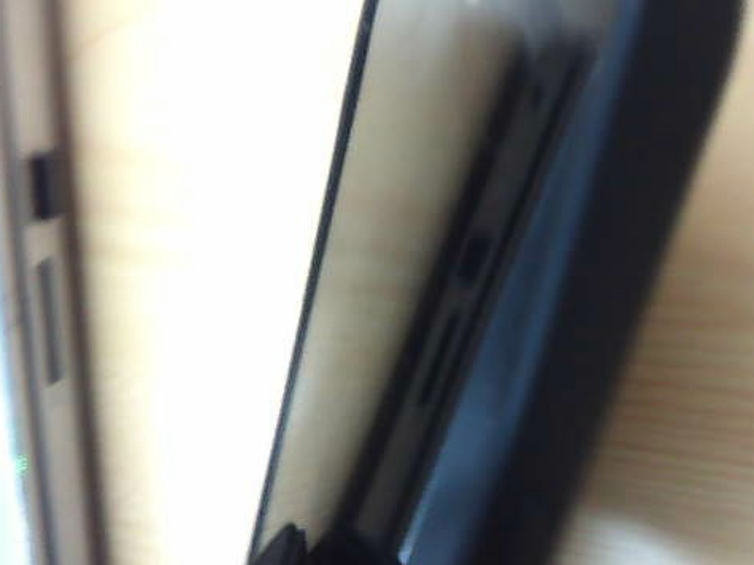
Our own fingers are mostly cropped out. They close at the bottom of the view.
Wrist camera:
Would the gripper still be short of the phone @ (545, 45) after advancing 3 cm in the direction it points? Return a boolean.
true
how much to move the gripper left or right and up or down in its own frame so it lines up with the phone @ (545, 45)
It's 2.1 cm right and 5.4 cm up in the gripper's frame.
